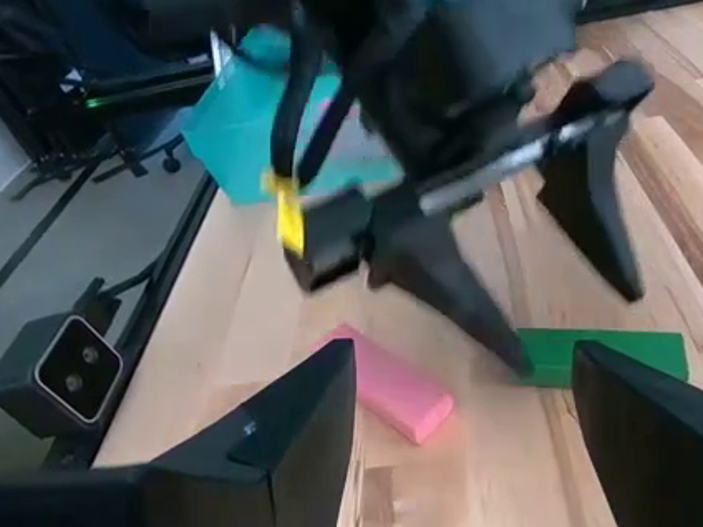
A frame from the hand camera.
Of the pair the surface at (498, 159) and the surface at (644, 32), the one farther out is the surface at (644, 32).
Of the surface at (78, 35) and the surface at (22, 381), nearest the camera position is the surface at (22, 381).
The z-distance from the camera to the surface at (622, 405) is 3.1 inches.
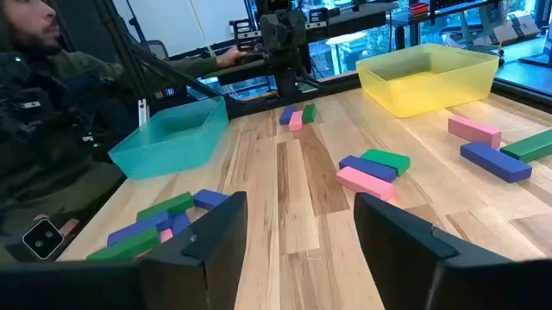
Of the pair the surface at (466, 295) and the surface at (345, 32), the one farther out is the surface at (345, 32).
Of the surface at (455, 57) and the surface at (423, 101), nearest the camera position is the surface at (423, 101).
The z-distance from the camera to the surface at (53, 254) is 14.9 inches.
